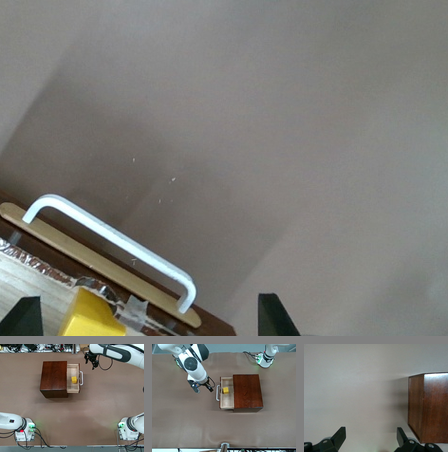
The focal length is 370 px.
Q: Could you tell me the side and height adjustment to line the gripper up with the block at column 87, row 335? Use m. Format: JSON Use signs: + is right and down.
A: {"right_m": -0.061, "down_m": 0.096}
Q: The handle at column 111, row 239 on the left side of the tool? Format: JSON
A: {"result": true}
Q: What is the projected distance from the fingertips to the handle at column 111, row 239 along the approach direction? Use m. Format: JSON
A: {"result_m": 0.147}
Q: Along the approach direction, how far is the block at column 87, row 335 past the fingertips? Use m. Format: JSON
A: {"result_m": 0.133}
